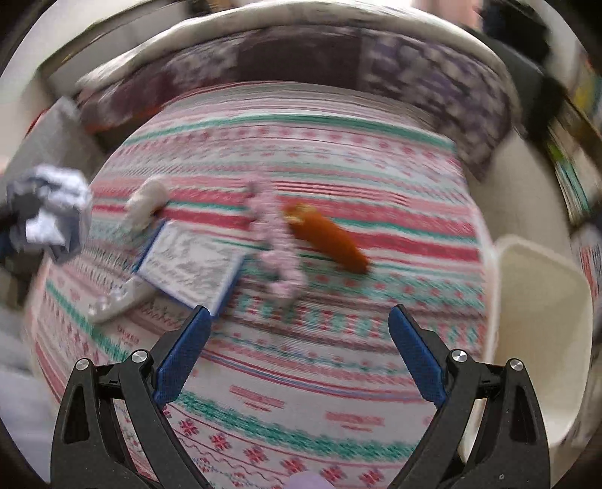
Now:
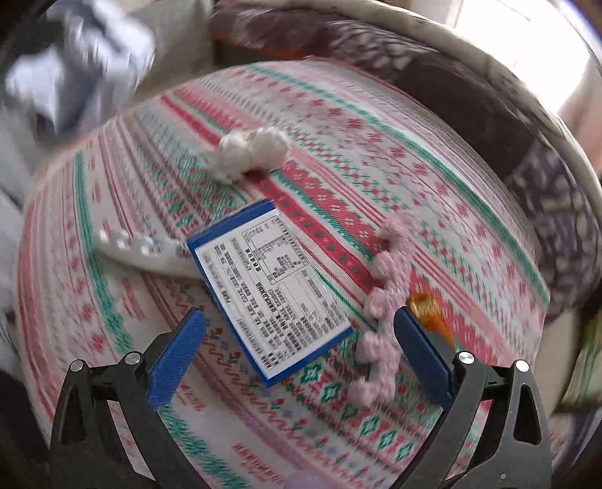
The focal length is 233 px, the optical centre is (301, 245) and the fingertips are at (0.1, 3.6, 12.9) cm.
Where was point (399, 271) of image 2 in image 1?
[266, 203]
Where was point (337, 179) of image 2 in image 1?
[208, 178]
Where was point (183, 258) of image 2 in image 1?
[139, 286]
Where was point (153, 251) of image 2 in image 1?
[122, 294]
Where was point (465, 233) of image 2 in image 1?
[317, 147]
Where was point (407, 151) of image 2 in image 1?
[248, 126]
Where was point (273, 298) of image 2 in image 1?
[190, 267]
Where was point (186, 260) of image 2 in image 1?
[141, 285]
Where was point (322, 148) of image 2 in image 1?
[191, 166]
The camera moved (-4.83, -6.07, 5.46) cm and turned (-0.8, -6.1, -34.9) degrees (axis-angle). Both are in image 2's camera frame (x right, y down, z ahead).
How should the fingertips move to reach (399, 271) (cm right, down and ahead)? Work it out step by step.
Match in image 1: (266, 203)
Lens distortion: too large to triangulate
Depth ≈ 14.5 cm
Right of the camera ≈ 6.6 cm
Down from the camera ≈ 1.7 cm
From the fingertips = (right, down, depth) - fingertips = (6.6, 1.7, 14.5) - (0.1, 3.6, 12.9) = (6.5, -1.9, 1.6) cm
Would closing now pinch that exact spot? no
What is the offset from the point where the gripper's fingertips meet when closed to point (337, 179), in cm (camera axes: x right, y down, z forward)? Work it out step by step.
Match in image 1: (208, 178)
Lens distortion: too large to triangulate
Depth ≈ 19.2 cm
Right of the camera ≈ 3.1 cm
Down from the camera ≈ -5.7 cm
From the fingertips = (right, down, depth) - fingertips = (3.1, -5.7, 19.2) - (0.1, 3.6, 12.9) = (3.0, -9.3, 6.3) cm
Would closing now pinch that exact spot? no
